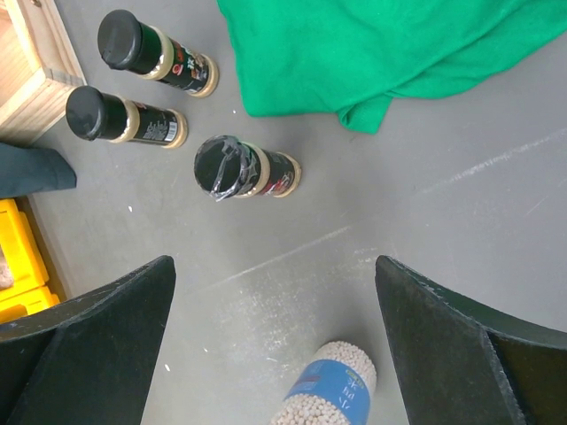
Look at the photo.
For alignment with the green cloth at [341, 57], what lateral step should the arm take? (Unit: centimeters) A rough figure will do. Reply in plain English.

Around 5cm right.

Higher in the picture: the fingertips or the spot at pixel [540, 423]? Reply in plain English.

In the picture, the fingertips appear higher than the spot at pixel [540, 423].

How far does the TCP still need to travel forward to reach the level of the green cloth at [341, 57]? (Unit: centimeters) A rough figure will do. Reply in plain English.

About 19cm, forward only.

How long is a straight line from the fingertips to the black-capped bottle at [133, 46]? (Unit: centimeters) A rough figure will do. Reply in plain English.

About 20cm straight-line.

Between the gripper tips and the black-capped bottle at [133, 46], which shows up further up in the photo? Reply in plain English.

In the photo, the black-capped bottle at [133, 46] appears further up.

